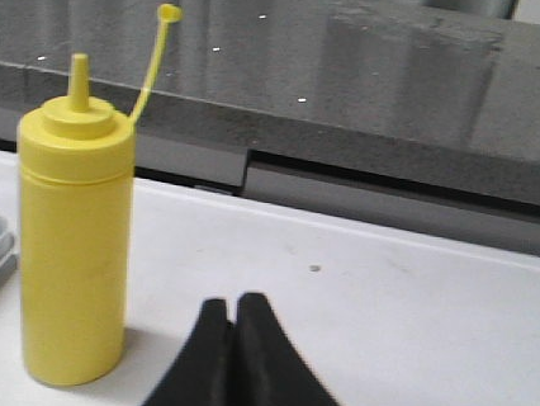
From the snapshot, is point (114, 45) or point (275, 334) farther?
point (114, 45)

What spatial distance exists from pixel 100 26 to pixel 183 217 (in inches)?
11.78

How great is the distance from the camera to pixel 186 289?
1.581 ft

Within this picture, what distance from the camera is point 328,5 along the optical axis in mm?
994

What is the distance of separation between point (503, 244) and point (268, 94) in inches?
10.36

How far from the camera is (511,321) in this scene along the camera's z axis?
20.07 inches

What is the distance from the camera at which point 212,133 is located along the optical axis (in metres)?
0.578

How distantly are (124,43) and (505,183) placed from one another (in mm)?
417

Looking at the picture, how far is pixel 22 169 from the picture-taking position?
1.036 feet

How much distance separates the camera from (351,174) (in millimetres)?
606

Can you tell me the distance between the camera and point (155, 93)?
0.568 meters

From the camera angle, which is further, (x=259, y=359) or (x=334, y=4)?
(x=334, y=4)

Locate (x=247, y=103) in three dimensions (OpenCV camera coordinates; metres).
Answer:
(-0.021, -0.092, 0.575)

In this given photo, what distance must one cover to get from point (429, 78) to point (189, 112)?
1.007ft

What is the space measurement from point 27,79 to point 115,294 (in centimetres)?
31.1

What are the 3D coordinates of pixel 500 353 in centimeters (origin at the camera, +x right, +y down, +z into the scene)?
(16.7, 10.9, 47.5)

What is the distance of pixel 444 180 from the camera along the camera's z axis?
569 millimetres

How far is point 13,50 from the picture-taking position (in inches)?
23.96

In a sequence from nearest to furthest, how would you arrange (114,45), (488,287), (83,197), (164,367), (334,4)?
(83,197)
(164,367)
(488,287)
(114,45)
(334,4)

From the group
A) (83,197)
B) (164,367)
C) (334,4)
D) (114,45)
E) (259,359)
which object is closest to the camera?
(259,359)

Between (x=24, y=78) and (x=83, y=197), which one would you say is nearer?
(x=83, y=197)

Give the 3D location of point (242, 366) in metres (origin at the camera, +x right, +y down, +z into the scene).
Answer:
(-0.004, 0.023, 0.091)

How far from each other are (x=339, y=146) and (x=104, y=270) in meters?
0.284
